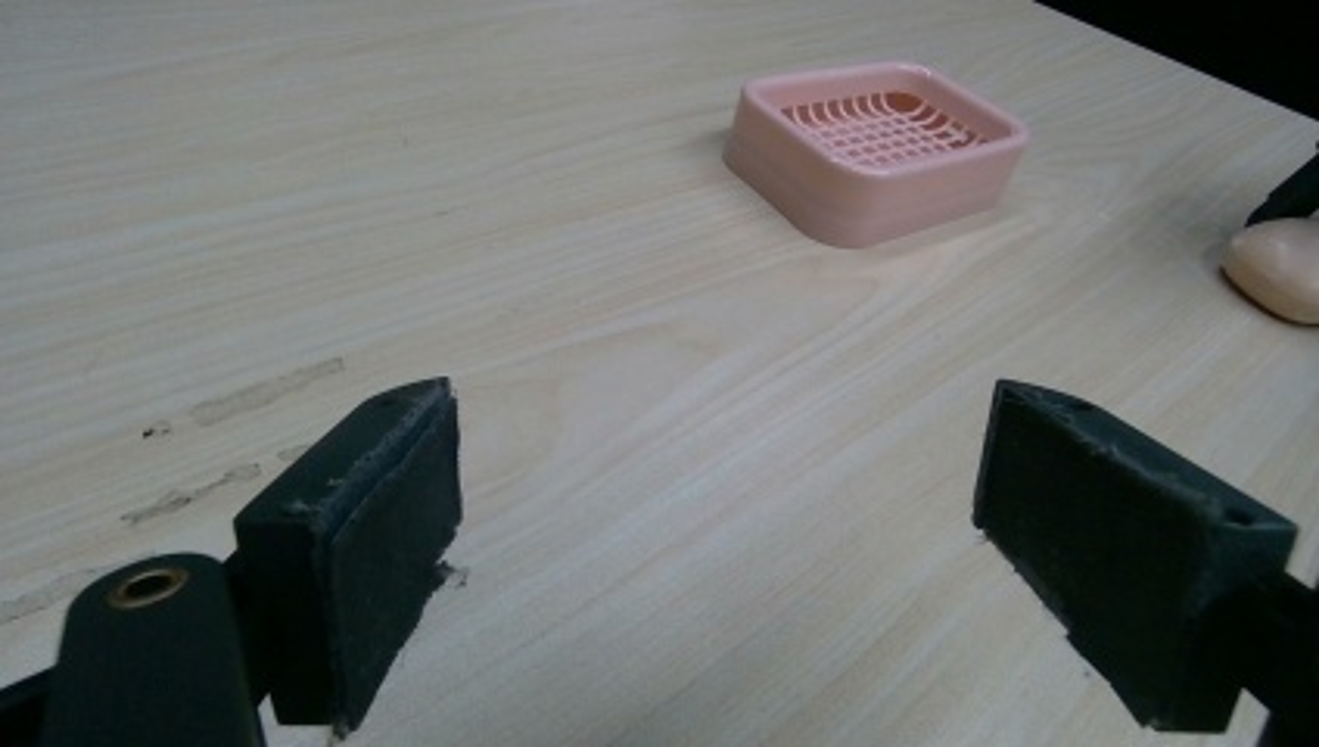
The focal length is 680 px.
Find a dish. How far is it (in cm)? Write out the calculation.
Position in the image: (875, 147)
Edges: (734, 171), (1024, 137)
Size in pixels = √((1024 - 734)² + (171 - 137)²) = 292 px
Actual size ≈ 12.8 cm
Depth = focal length × actual size / size in pixels = 680 × 12.8 / 292 = 29.8 cm
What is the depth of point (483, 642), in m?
0.152
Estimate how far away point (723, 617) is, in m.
0.164
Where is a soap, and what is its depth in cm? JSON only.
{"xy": [1280, 269], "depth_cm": 28.7}
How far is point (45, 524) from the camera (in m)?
0.154
